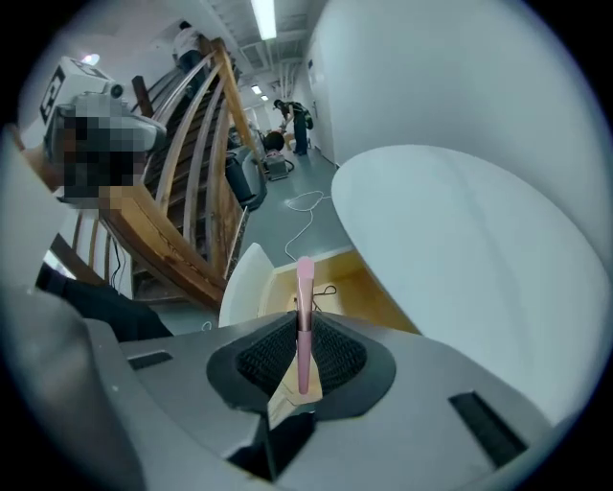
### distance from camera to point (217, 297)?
Point (217, 297) is at a depth of 0.649 m.

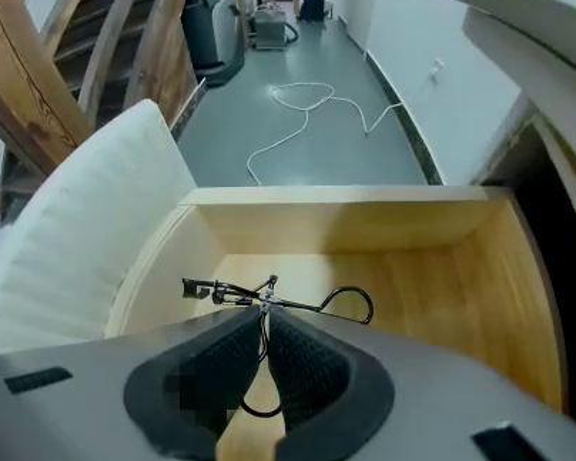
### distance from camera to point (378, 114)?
Point (378, 114) is at a depth of 1.239 m.

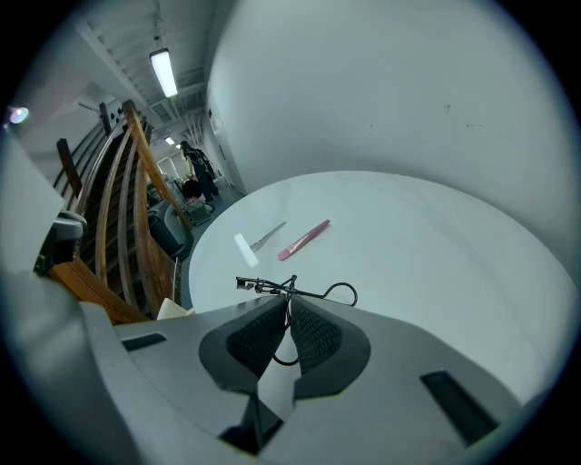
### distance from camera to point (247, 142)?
Point (247, 142) is at a depth of 1.319 m.

